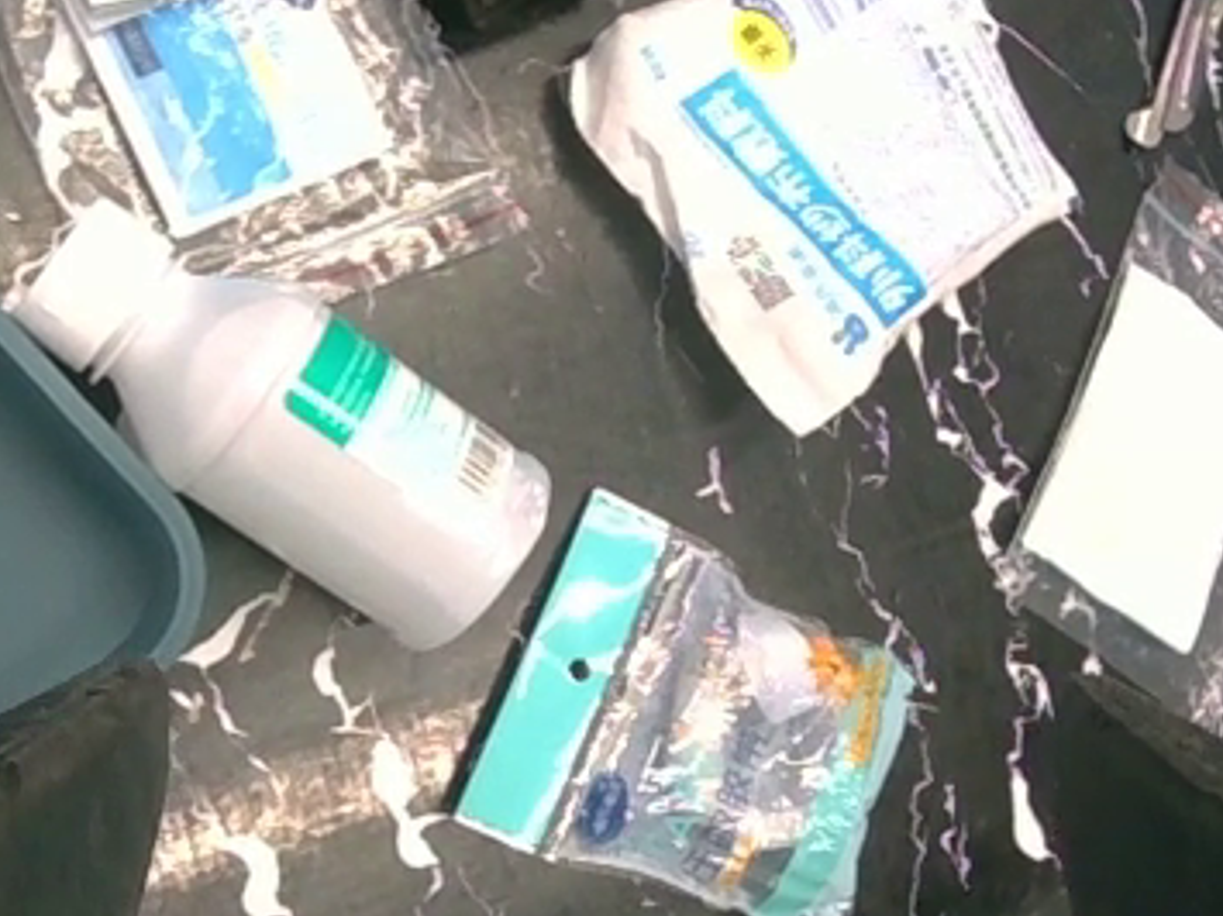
With pixel x growing to the right, is the x of the flat packets at [828, 146] minus the x of the white bottle at [291, 445] negative or positive?
[1] negative
[2] positive
Answer: [2] positive
Suppose the picture is drawn on a screen starting at its top row. Which shows up first, the flat packets at [828, 146] or the white bottle at [291, 445]?
[1] the flat packets
[2] the white bottle
Answer: [1] the flat packets
To wedge a folded napkin into the gap between the white bottle at [291, 445] and the flat packets at [828, 146], which side of the white bottle at [291, 445] should it go against, from the camera's view: left or right?
[1] right
[2] left
Answer: [1] right
